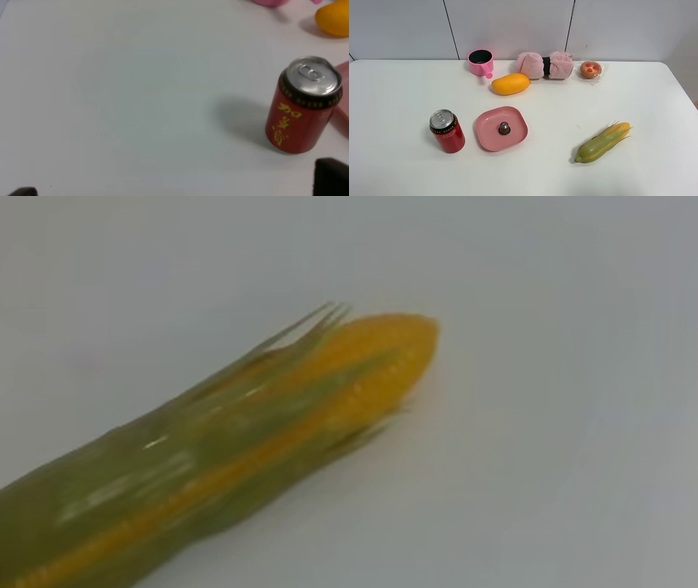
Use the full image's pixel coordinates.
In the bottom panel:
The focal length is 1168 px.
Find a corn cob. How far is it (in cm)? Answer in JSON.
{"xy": [185, 465], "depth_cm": 38.8}
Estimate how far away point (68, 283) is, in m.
0.485
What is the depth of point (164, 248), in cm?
49.5
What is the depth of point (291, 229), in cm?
50.1
